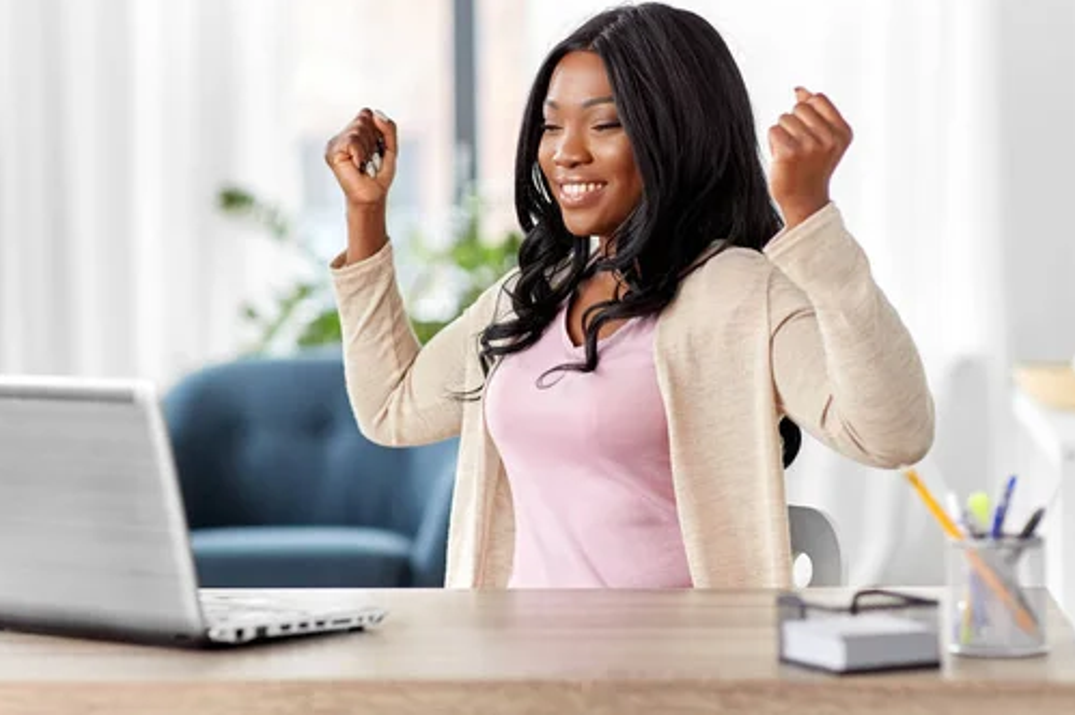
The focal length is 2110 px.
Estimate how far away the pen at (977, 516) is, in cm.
175.4
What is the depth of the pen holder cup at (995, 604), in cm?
161.4
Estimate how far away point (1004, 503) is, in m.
1.726
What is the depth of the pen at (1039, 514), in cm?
171.5
